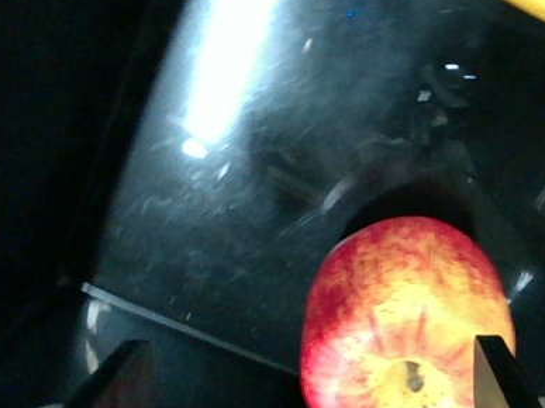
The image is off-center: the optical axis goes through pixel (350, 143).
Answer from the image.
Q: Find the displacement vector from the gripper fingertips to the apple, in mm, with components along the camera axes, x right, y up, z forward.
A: 26, 18, -4
